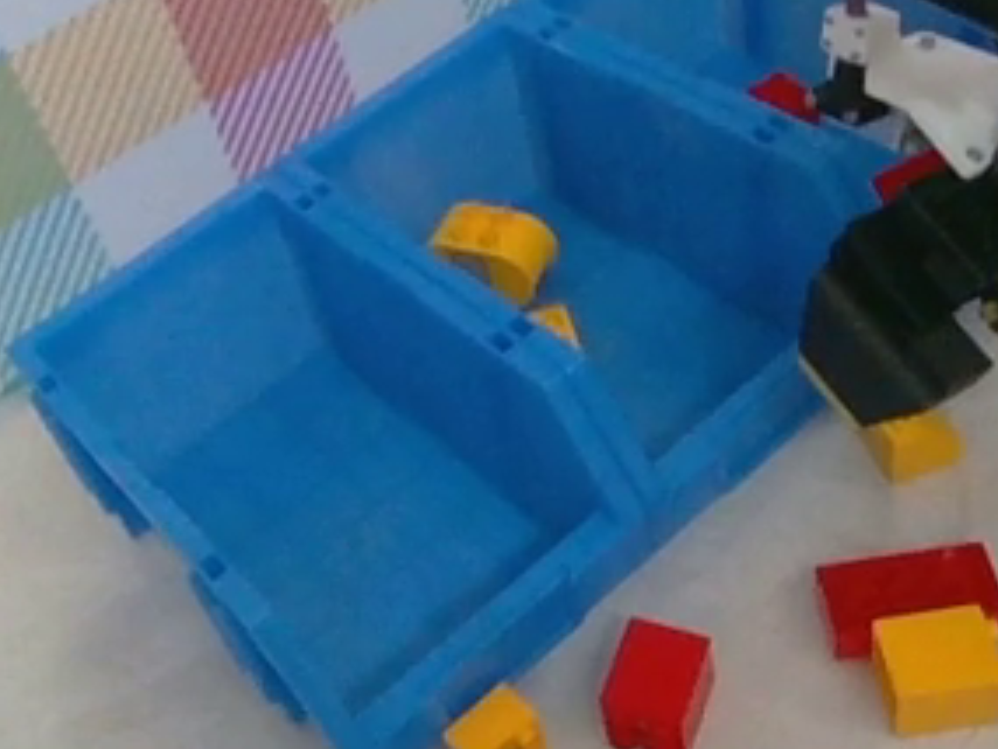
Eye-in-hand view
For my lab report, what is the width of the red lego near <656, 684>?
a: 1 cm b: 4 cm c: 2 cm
b
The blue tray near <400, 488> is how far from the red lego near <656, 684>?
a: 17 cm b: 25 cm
a
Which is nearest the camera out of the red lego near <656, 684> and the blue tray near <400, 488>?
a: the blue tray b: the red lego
b
